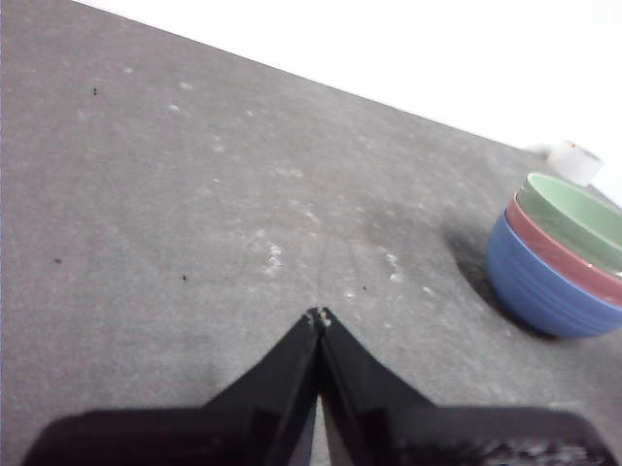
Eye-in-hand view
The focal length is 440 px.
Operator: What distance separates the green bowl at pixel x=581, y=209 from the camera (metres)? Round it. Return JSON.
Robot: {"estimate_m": 0.46}
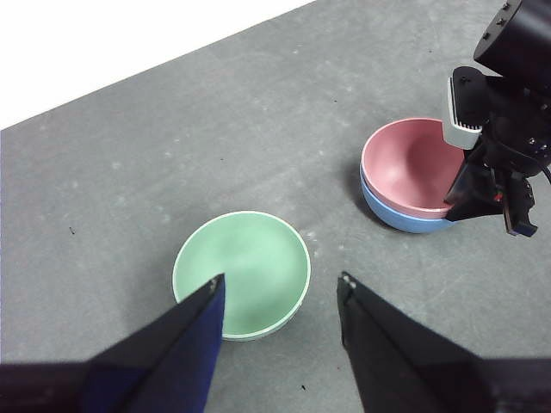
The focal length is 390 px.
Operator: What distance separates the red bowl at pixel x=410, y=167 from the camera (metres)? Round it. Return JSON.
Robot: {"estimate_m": 0.54}
